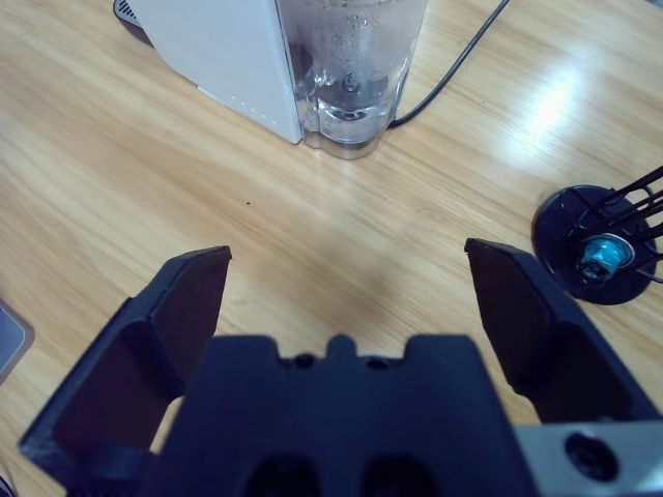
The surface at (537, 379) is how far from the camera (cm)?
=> 7.9
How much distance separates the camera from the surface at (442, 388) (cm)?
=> 5.0
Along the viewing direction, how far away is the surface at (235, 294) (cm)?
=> 26.4
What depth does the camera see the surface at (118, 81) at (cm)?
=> 32.0
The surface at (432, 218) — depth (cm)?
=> 28.2
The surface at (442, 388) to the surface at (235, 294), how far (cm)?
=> 23.9
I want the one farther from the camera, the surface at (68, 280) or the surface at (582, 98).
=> surface at (582, 98)
